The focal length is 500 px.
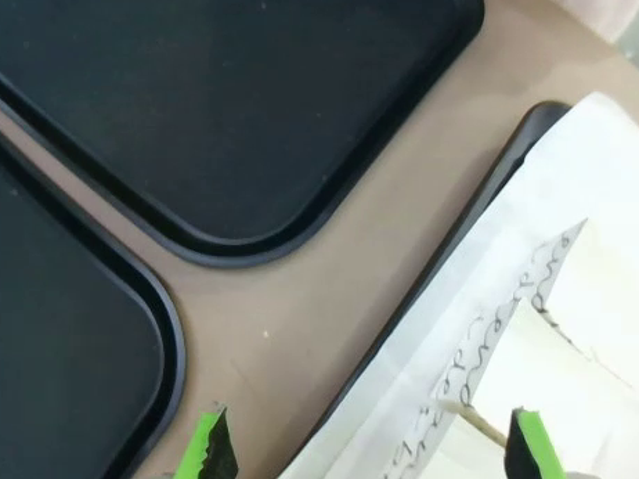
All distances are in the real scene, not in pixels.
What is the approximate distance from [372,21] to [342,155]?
2.74 inches

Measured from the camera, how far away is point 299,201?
7.69 inches

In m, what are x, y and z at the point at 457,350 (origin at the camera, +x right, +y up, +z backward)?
(0.050, -0.040, -0.177)

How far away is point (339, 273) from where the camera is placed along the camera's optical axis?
0.197 metres

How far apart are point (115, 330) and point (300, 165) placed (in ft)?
0.312

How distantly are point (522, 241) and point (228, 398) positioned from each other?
0.130 metres

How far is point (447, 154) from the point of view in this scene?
21.7 cm

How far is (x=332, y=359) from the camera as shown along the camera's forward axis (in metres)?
0.185

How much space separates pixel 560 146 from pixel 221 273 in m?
0.152

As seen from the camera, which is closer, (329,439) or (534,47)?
(329,439)

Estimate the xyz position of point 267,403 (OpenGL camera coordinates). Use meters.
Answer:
(-0.020, -0.061, -0.182)

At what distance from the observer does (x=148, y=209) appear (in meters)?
0.195

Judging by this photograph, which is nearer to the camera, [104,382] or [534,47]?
[104,382]

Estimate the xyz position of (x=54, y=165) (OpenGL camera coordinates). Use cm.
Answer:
(-11.5, 3.4, -19.9)

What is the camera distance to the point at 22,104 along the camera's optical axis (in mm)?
209

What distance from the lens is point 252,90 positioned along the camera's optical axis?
205mm

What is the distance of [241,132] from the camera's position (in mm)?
201

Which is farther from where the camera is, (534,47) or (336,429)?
(534,47)

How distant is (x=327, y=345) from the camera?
0.186 m

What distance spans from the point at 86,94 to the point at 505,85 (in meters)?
0.197

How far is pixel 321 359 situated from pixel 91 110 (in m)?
0.146
